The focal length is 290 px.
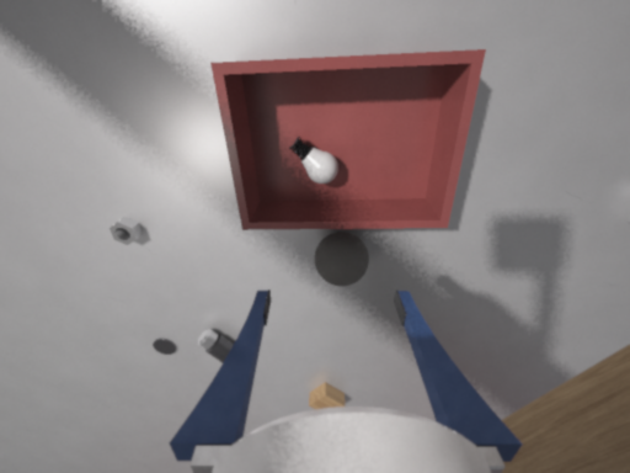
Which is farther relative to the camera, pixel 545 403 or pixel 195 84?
pixel 545 403

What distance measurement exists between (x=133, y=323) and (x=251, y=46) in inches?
11.46

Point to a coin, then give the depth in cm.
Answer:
(165,346), 32.5 cm

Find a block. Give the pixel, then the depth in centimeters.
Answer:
(326, 397), 33.4 centimeters

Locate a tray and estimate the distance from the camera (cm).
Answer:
(354, 121), 19.5 cm

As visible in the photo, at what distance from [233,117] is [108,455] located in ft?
1.948

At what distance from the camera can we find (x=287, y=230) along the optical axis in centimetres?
24.4

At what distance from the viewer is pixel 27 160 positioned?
8.82 inches

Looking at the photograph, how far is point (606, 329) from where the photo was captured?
28.3 centimetres

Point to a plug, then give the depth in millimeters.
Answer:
[215,345], 296 millimeters

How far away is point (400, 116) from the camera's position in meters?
0.193

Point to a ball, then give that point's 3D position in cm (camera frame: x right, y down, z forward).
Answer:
(341, 259), at (1.9, 1.6, 20.9)

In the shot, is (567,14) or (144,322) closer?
(567,14)

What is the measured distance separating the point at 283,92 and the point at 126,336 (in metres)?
0.308

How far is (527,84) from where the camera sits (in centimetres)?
18.2

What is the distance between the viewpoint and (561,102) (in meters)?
0.187

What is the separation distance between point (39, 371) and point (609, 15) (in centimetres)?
61.8

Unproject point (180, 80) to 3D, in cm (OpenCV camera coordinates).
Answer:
(-8.8, -10.1, 19.1)

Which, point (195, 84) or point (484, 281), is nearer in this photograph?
point (195, 84)

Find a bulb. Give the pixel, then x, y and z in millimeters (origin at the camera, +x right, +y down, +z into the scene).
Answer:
(315,161), at (0, -49, 192)

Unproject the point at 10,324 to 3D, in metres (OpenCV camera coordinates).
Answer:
(-0.335, 0.097, 0.322)

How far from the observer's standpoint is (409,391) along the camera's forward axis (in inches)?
13.71

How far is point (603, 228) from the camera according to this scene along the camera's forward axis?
23.0cm
